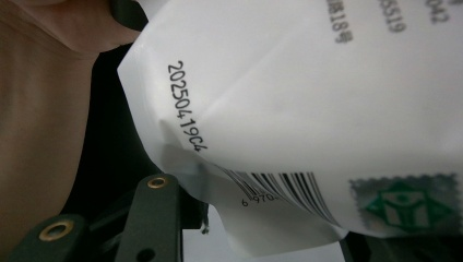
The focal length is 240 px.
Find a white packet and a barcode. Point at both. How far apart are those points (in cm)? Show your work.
White packet: pixel (295, 95), depth ≈ 5.0 cm
Barcode: pixel (293, 187), depth ≈ 5.5 cm
Gap in the image plane ≈ 2.1 cm
Depth gap = 5.5 - 5.0 = 0.5 cm
Total distance = √(gap in the image plane² + depth gap²) = √(2.1² + 0.5²) = 2.2 cm
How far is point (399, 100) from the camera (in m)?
0.04
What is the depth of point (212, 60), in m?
0.06
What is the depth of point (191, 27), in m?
0.07
